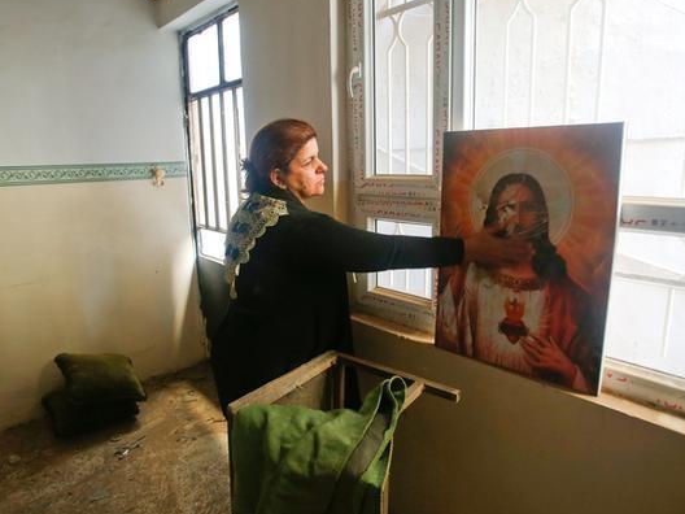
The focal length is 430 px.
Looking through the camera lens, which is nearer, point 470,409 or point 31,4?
point 470,409

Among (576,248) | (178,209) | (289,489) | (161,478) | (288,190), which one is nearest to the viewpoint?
(289,489)

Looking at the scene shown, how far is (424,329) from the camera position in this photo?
151 cm

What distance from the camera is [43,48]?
2282 mm

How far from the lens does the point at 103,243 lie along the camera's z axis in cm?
265

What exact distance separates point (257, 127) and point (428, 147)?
2.98ft

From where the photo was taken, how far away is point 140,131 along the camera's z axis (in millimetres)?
2690

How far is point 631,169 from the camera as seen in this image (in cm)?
106

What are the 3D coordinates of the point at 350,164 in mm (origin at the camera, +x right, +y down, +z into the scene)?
(31, -359, 1637)

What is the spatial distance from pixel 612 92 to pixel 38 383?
3.08m

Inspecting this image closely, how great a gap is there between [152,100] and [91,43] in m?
0.44

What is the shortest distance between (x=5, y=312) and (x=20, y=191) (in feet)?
2.20

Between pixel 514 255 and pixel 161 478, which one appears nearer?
pixel 514 255

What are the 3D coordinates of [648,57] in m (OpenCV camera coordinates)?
(0.71, -0.47, 0.99)

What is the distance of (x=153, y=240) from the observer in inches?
112

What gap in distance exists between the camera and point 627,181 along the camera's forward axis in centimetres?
107

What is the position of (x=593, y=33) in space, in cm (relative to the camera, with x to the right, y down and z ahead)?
(62, -56, 105)

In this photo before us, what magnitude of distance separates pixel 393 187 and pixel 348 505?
39.2 inches

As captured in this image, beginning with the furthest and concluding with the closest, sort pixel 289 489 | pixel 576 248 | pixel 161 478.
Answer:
pixel 161 478
pixel 576 248
pixel 289 489

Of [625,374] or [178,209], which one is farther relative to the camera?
[178,209]

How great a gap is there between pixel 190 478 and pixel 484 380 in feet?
5.02

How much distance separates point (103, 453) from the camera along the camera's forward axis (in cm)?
226

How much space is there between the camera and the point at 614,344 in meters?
1.16
